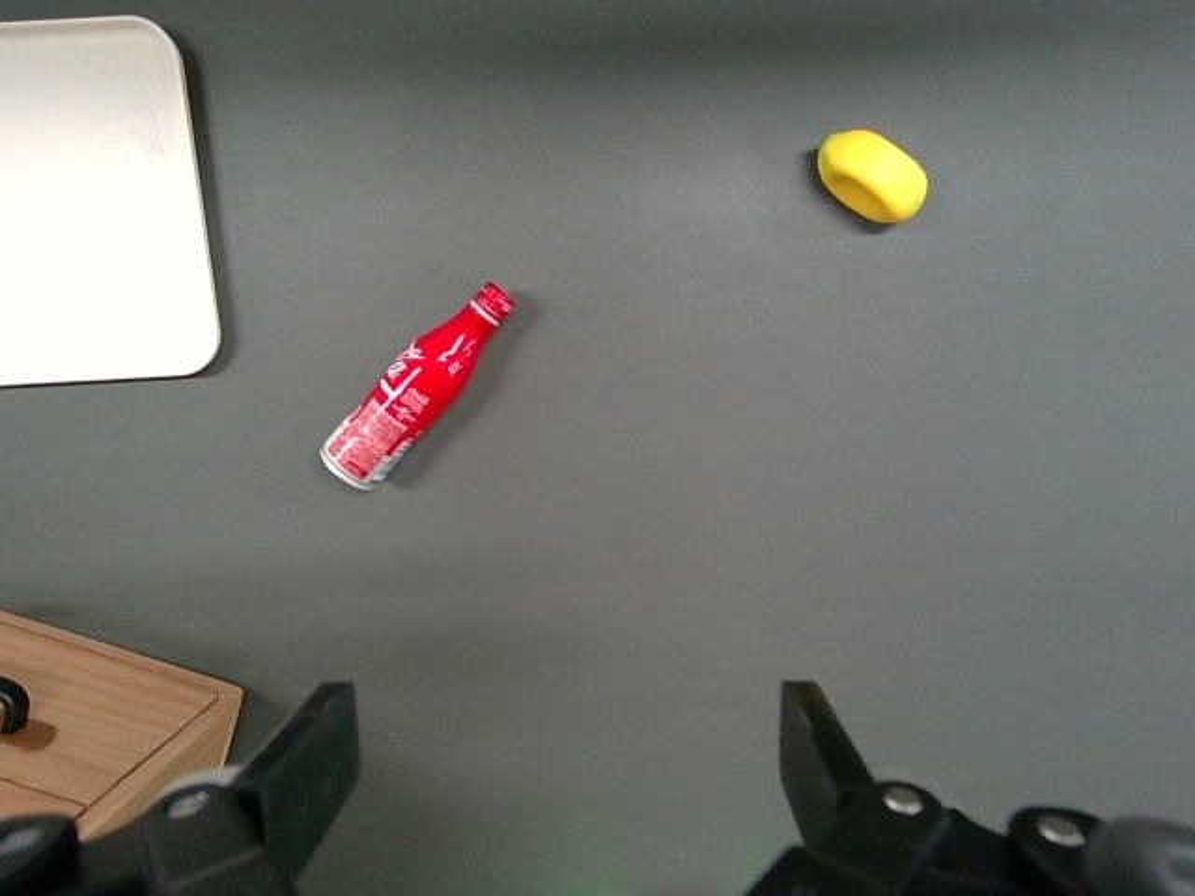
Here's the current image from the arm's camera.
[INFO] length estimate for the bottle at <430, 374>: 7.4 inches
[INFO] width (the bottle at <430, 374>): 2.1 inches
